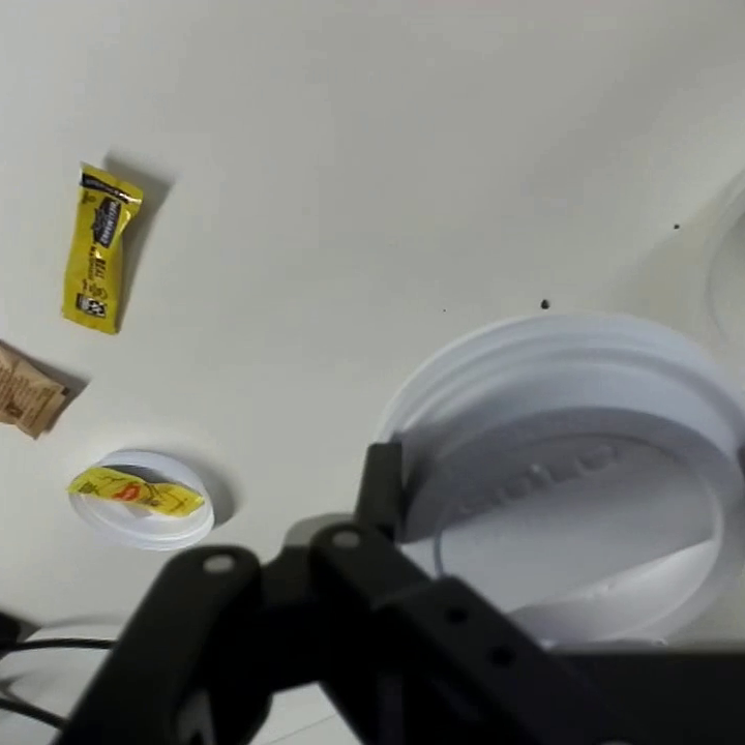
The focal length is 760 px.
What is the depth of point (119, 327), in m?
0.417
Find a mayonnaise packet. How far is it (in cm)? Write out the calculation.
Position in the image: (110, 198)
Edges: (71, 245), (123, 253)
Size in the image = √((123 - 71)² + (253 - 245)²) = 53 px
Real size ≈ 2.4 cm
Distance = focal length · real size / size in the image = 760 · 2.4 / 53 = 34.4 cm
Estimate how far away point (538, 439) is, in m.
0.147
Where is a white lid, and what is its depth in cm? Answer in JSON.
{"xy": [570, 425], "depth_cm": 14.6}
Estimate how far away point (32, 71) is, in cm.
31.9
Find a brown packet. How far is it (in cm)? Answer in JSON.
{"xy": [13, 391], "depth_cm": 44.2}
